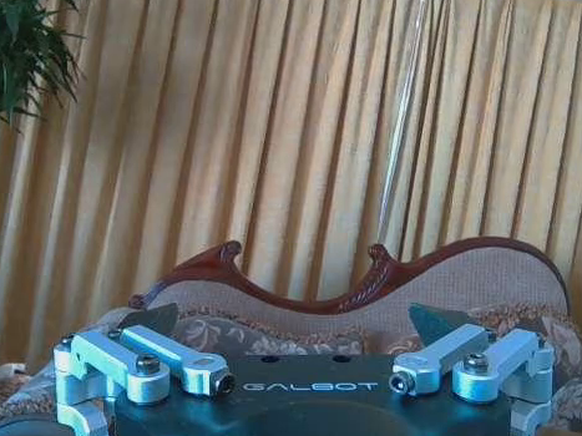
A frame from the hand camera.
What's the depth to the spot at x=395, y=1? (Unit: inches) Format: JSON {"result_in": 95.0}
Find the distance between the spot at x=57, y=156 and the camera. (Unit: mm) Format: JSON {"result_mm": 2270}
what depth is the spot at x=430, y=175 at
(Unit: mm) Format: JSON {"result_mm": 2507}
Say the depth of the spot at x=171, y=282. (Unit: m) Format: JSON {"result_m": 1.806}
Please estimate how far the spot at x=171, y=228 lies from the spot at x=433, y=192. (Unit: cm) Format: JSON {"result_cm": 132.1}
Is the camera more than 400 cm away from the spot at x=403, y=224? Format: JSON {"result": false}
